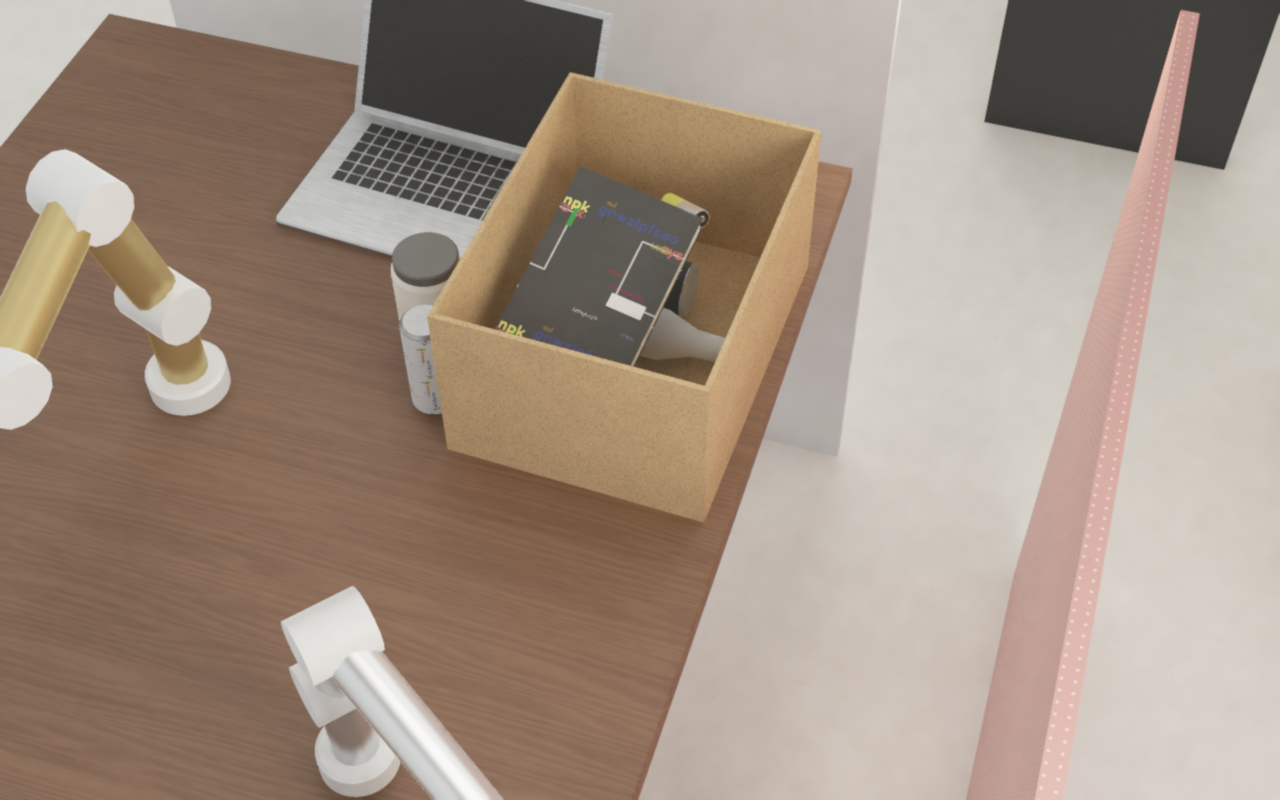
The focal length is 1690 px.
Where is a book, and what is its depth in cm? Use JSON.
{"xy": [602, 270], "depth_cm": 183.5}
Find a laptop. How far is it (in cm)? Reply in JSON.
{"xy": [442, 116], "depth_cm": 218.3}
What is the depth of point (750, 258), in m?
2.058
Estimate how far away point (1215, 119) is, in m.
3.225
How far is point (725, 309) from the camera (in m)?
2.005
